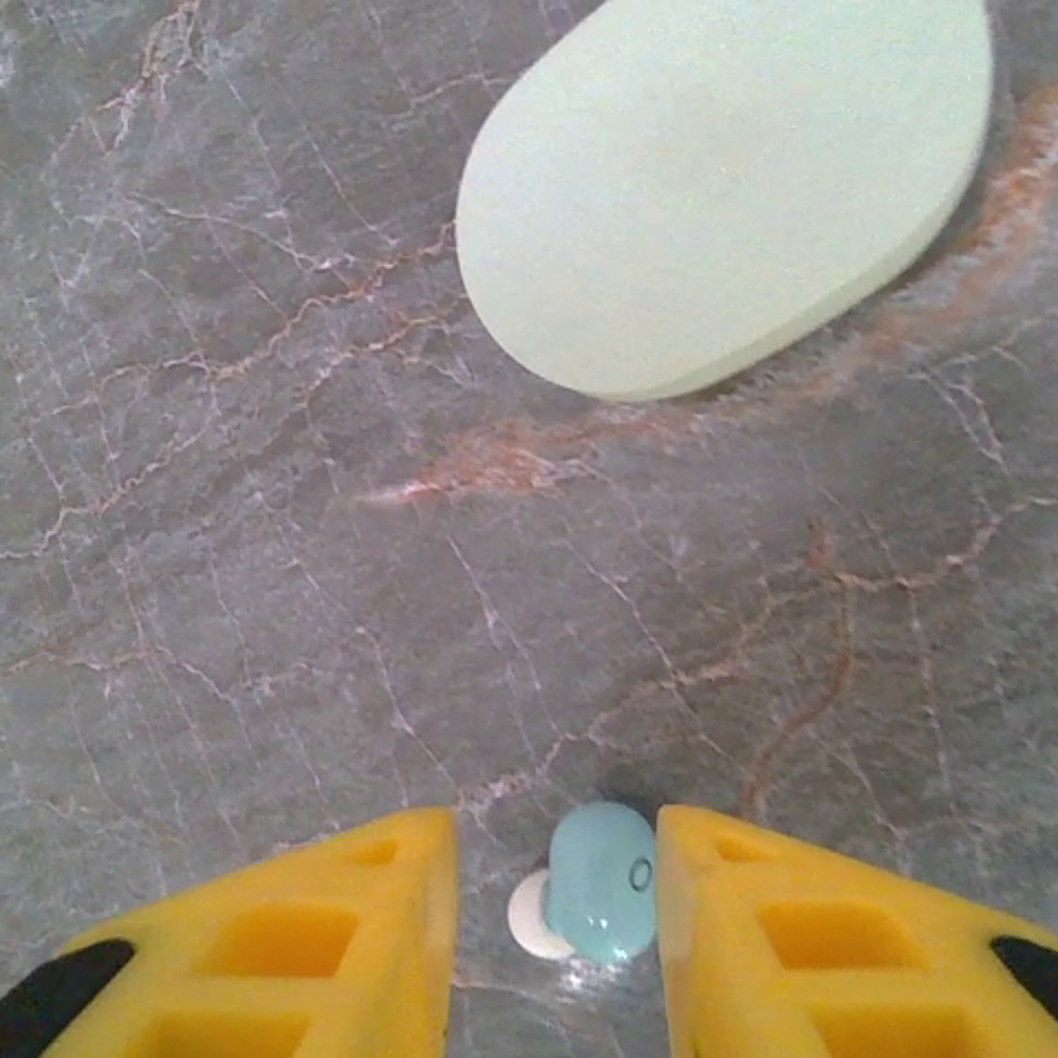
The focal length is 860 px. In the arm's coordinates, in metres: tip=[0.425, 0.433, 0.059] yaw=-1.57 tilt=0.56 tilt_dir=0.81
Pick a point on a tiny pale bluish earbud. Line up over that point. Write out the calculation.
Tiny pale bluish earbud: pixel (591, 904)
Spot straight below the gripper: (652, 749)
Error right in the image ~ -0.004 m
Error up in the image ~ -0.018 m
Image right, in the arm's axes = (cos(yaw), sin(yaw)) = (cos(-1.57), sin(-1.57)) = (0.001, -1.000)
Image up, in the arm's axes = (-sin(yaw), cos(yaw)) = (1.000, 0.001)
Move = error right * image right + error up * image up = -0.004 * (0.001, -1.000) + (-0.018) * (1.000, 0.001) = (-0.018, 0.004) m
New position = tip + move = (0.425, 0.433) + (-0.018, 0.004) = (0.407, 0.437) m
Length of the move = sqrt((-0.018)**2 + 0.004**2) = 0.018 m
Lined up before moving (within 0.02 m)? 0.018 < 0.02, so yes
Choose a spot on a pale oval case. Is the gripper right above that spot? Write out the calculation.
Pale oval case: pixel (708, 175)
Spot straight below the gripper: (652, 749)
Error right in the image ~ 0.014 m
Error up in the image ~ 0.071 m
Image right, in the arm's axes = (cos(yaw), sin(yaw)) = (cos(-1.57), sin(-1.57)) = (0.001, -1.000)
Image up, in the arm's axes = (-sin(yaw), cos(yaw)) = (1.000, 0.001)
Move = error right * image right + error up * image up = 0.014 * (0.001, -1.000) + 0.071 * (1.000, 0.001) = (0.071, -0.014) m
New position = tip + move = (0.425, 0.433) + (0.071, -0.014) = (0.496, 0.419) m
Length of the move = sqrt(0.071**2 + (-0.014)**2) = 0.072 m
Lined up (within 0.02 m)? 0.072 >= 0.02, so no
